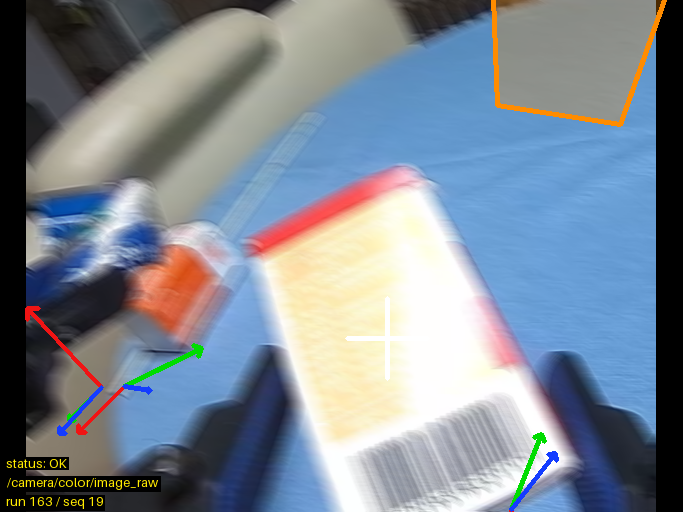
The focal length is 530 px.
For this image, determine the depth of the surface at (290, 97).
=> Close to 96cm.
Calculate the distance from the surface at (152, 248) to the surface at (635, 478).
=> approx 19cm
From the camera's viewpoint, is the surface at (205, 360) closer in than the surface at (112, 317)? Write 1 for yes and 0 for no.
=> 0
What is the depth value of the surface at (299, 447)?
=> I'd estimate 35cm.
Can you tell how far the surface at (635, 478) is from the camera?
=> Estimated at 7cm.
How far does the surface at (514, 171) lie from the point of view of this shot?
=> Approximately 44cm.
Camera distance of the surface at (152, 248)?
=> Somewhere near 21cm.
